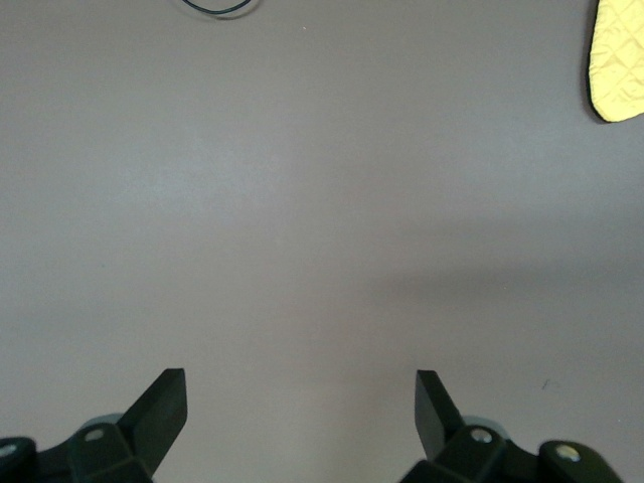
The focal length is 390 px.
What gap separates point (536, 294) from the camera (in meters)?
0.618

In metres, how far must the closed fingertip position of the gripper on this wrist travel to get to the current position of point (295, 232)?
0.455

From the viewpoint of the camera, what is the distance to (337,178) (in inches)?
23.60

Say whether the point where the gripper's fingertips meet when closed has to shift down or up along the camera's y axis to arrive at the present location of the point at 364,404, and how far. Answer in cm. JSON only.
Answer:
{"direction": "down", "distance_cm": 20.0}

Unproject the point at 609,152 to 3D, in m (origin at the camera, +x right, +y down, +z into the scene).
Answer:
(0.434, -0.143, 0.590)

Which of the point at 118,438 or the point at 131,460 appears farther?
the point at 118,438

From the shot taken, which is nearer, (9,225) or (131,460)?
(131,460)

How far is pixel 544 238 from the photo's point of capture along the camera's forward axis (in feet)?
1.992

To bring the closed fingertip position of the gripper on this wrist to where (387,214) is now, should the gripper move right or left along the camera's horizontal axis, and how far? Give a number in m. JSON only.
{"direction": "right", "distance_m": 0.107}

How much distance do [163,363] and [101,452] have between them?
59.8 cm

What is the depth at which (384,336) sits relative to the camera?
2.065 ft

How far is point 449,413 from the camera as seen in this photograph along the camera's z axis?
0.118m

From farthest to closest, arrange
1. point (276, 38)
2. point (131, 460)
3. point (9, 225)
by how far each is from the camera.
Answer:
point (9, 225) → point (276, 38) → point (131, 460)

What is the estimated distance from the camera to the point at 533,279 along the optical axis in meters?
0.615

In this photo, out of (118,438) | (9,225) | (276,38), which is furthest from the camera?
(9,225)

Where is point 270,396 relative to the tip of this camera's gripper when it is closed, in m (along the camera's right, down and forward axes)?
(-0.081, 0.189, 0.482)

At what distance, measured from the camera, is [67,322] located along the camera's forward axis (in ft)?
2.091

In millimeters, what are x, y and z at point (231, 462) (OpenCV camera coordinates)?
(-160, 371, 663)

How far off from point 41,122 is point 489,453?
2.415ft

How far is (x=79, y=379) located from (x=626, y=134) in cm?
95.6

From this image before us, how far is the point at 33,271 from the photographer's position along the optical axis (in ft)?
2.059

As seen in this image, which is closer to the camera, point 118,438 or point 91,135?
point 118,438

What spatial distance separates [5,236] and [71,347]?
0.207 metres

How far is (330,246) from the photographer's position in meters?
0.612

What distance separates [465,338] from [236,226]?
0.407 m

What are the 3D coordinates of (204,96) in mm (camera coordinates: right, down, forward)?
(-183, -228, 590)

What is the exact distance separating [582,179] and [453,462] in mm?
637
